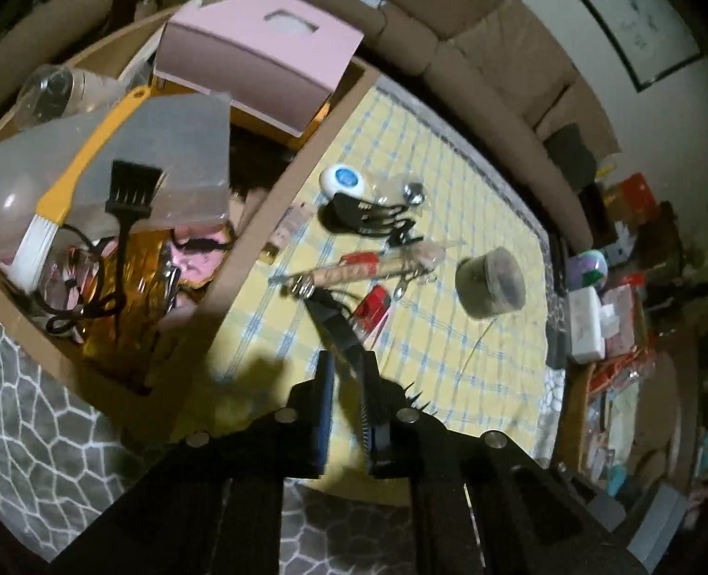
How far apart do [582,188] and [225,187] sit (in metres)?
1.885

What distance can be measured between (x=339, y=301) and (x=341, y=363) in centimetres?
5.4

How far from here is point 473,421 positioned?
30.4cm

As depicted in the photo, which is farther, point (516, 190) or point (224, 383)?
point (516, 190)

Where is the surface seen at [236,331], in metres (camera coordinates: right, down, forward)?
(-0.087, 0.033, 0.200)

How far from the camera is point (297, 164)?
0.518 ft

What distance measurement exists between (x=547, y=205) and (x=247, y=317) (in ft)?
4.357

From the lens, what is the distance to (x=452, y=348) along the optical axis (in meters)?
0.316

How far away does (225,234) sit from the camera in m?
0.164

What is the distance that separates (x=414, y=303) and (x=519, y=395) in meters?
0.256

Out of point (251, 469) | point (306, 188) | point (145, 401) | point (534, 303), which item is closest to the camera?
point (251, 469)

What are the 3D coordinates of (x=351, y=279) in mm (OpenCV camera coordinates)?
(-2, -8, 256)

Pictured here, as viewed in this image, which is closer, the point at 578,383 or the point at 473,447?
the point at 473,447

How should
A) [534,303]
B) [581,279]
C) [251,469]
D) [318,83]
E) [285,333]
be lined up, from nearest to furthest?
1. [251,469]
2. [318,83]
3. [285,333]
4. [534,303]
5. [581,279]

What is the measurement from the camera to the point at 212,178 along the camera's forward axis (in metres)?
0.118

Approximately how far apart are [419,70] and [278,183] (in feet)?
3.066

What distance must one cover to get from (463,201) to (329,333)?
0.327 metres

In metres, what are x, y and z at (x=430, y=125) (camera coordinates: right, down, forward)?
(0.144, -0.298, 0.457)

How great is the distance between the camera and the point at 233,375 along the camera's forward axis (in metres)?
0.189

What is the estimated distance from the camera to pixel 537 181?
970mm

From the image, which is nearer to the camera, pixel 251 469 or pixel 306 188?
pixel 251 469

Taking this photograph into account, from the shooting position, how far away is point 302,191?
26.5 cm

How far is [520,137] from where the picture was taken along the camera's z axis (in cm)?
89.3
